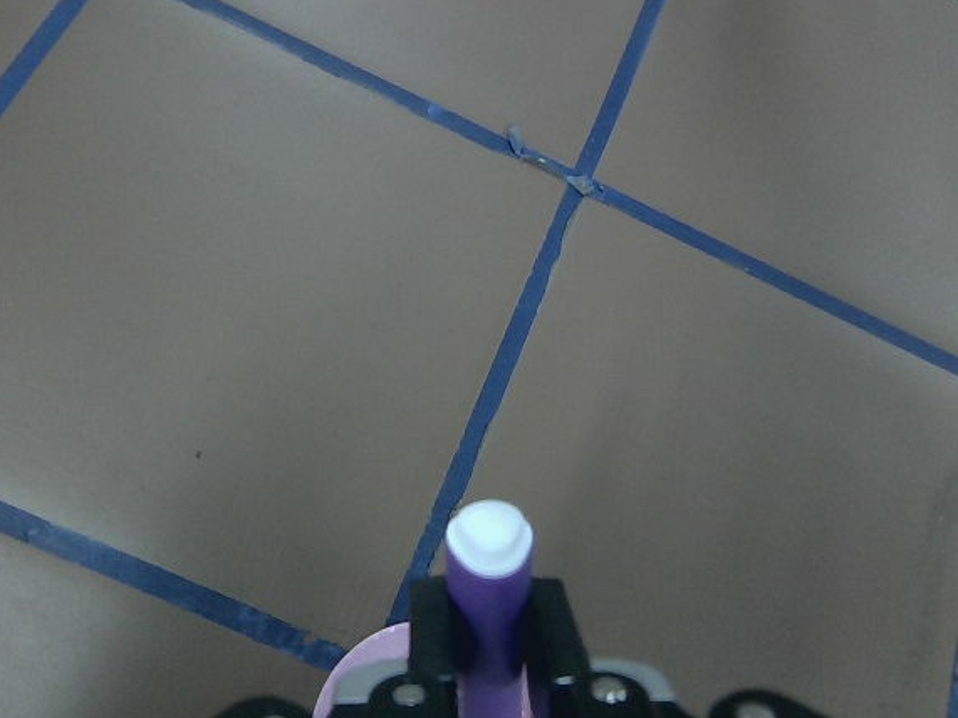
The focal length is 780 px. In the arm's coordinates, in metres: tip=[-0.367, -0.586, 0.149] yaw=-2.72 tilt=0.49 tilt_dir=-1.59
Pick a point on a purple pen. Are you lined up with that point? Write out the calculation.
Purple pen: at (484, 616)
Spot straight below the gripper: (486, 627)
Error right in the image: about -0.004 m
Error up in the image: about 0.002 m
Image right, in the arm's axes = (cos(yaw), sin(yaw)) = (cos(-2.72), sin(-2.72)) = (-0.912, -0.409)
Image up, in the arm's axes = (-sin(yaw), cos(yaw)) = (0.409, -0.912)
Move = error right * image right + error up * image up = -0.004 * (-0.912, -0.409) + 0.002 * (0.409, -0.912) = (0.004, 0.000) m
Goal = tip + move = (-0.367, -0.586) + (0.004, 0.000) = (-0.363, -0.586) m
Length of the move = sqrt(0.004^2 + 0.000^2) = 0.004 m
Lined up (within 0.02 m)? 0.004 < 0.02, so yes
